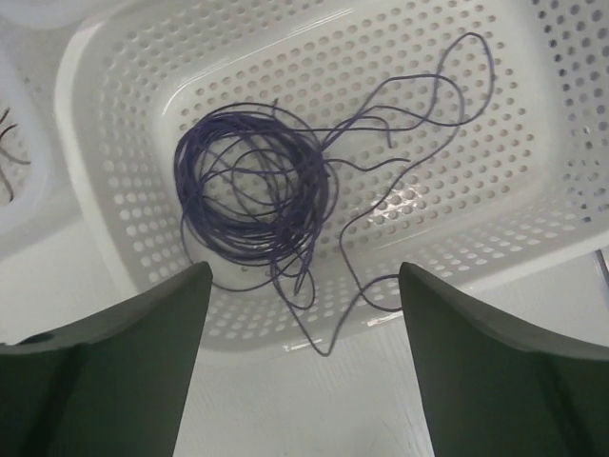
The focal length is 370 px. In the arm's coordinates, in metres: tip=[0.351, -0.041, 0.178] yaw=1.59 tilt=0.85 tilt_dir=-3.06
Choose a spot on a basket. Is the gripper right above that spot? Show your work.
Basket: at (510, 202)
Spot straight below the gripper: (317, 247)
Gap right in the picture: about 0.154 m
Gap up in the picture: about 0.036 m
Picture right, in the arm's axes = (cos(yaw), sin(yaw)) = (cos(1.59), sin(1.59)) = (-0.019, 1.000)
Picture up, in the arm's axes = (-sin(yaw), cos(yaw)) = (-1.000, -0.019)
Move = gap right * picture right + gap up * picture up = 0.154 * (-0.019, 1.000) + 0.036 * (-1.000, -0.019) = (-0.039, 0.153) m
Goal = tip + move = (0.351, -0.041) + (-0.039, 0.153) = (0.312, 0.112) m
Length of the move = sqrt((-0.039)^2 + 0.153^2) = 0.158 m
Lined up (within 0.02 m)? 0.158 >= 0.02, so no
